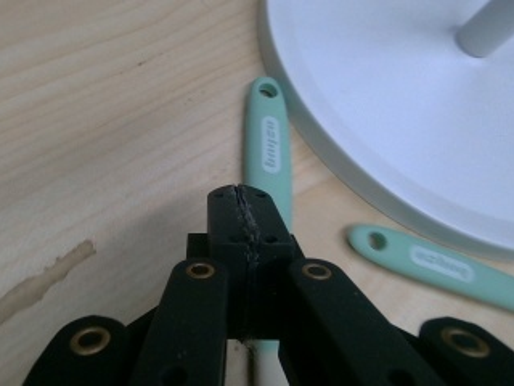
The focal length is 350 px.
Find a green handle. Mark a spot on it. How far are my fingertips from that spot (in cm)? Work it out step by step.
Where the fingertips would meet: pixel (235, 216), depth ≈ 11.4 cm
Green handle: pixel (397, 251), depth ≈ 12.4 cm
Ahead = object depth - fingertip depth = 12.4 - 11.4 = 1.0 cm
Right of the fingertips ≈ 5.9 cm
Down from the fingertips ≈ 1.3 cm
Straight-line distance = sqrt(ahead^2 + right^2 + down^2) = sqrt(1.0^2 + 5.9^2 + 1.3^2) = 6.1 cm
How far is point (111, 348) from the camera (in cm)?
5.5
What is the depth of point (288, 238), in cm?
7.8
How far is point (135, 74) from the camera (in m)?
0.145
